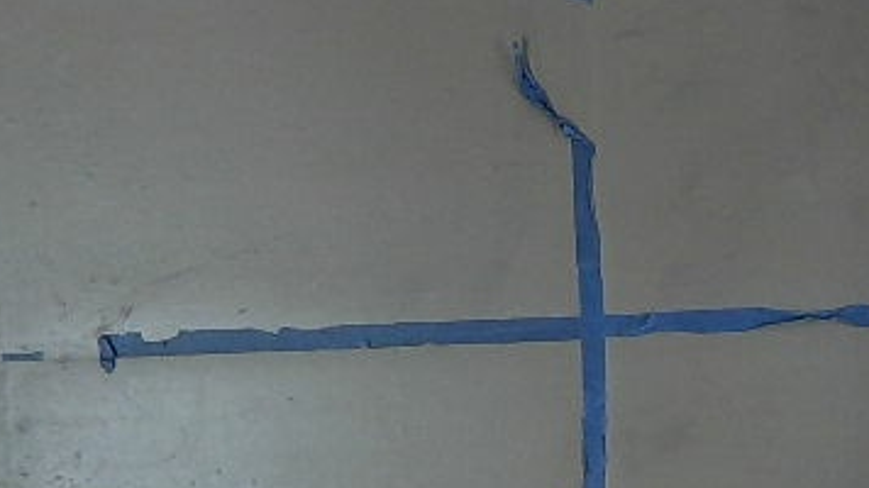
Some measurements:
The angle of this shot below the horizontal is 85°.
